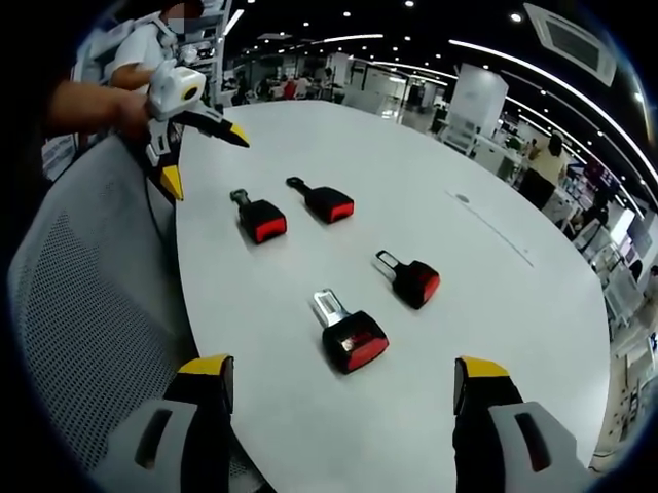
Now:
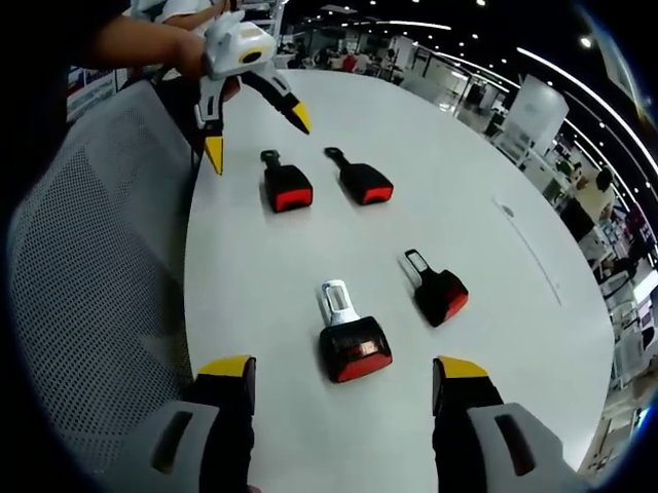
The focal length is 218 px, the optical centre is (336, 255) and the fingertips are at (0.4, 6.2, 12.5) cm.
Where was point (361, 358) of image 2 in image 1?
[362, 347]
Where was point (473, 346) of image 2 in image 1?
[456, 320]
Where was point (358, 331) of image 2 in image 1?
[353, 325]
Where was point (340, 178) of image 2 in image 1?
[306, 203]
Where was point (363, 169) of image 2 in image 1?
[324, 192]
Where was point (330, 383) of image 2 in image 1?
[340, 374]
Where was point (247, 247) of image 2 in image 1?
[238, 277]
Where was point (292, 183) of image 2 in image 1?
[266, 215]
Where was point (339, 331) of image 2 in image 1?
[337, 328]
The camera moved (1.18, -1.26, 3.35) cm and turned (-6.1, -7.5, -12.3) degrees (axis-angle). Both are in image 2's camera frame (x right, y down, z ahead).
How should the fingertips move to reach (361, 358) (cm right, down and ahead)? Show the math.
Same point in image 1: (362, 347)
Lens distortion: too large to triangulate
Depth by eye ≈ 14.7 cm
Right of the camera ≈ 1.8 cm
Down from the camera ≈ 7.7 cm
Offset = (right, down, depth) − fingertips = (1.8, 7.7, 14.7) − (0.4, 6.2, 12.5) = (1.4, 1.5, 2.2) cm
Would closing now pinch that exact spot? no
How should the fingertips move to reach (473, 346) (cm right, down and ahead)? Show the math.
Same point in image 1: (456, 320)
Lens distortion: too large to triangulate
Depth by eye ≈ 19.9 cm
Right of the camera ≈ 15.8 cm
Down from the camera ≈ 10.6 cm
Offset = (right, down, depth) − fingertips = (15.8, 10.6, 19.9) − (0.4, 6.2, 12.5) = (15.4, 4.4, 7.4) cm
Would closing now pinch that exact spot? no
